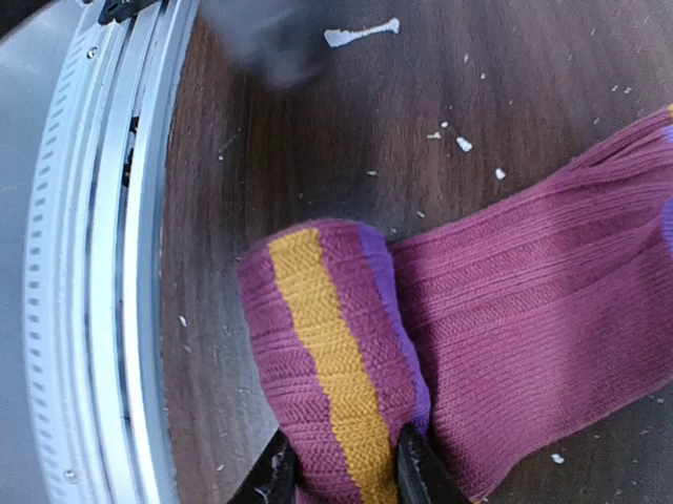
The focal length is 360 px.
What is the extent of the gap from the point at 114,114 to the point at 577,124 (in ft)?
0.728

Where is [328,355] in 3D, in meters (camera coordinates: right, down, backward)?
(-0.003, 0.022, -0.073)

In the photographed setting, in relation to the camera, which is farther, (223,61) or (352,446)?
(223,61)

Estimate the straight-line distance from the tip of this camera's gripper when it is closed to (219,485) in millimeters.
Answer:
74

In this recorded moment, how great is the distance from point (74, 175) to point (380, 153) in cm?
17.9

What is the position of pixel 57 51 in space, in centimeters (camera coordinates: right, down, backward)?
(-24.6, -17.2, -20.8)

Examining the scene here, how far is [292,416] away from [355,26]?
0.140 m

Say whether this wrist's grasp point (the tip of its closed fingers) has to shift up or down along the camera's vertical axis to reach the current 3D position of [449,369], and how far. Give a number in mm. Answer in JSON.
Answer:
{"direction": "up", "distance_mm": 23}

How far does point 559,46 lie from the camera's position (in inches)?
4.00

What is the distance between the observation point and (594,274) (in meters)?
0.084

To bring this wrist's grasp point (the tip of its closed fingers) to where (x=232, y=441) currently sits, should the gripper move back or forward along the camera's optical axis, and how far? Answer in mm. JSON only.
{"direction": "forward", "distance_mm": 29}

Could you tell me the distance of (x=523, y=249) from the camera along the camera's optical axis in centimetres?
9.0

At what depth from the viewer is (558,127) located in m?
0.100

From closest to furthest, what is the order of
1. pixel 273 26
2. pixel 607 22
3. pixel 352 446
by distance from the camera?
pixel 352 446, pixel 607 22, pixel 273 26

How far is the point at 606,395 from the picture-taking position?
0.079m

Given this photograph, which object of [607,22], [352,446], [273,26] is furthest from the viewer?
[273,26]

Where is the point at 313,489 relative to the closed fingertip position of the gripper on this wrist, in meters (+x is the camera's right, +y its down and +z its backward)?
(-0.008, 0.001, 0.022)

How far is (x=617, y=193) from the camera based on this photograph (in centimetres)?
8.3

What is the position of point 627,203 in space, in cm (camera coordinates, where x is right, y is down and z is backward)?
(8.4, -1.4, -8.1)

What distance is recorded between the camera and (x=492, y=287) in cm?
9.1

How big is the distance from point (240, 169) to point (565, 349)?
12.8 cm

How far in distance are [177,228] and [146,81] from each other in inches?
3.79

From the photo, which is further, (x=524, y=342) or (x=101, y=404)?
(x=101, y=404)

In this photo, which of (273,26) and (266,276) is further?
(273,26)

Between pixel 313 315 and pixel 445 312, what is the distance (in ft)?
0.131

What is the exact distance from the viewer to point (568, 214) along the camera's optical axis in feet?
0.286

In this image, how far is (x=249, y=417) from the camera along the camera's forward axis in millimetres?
120
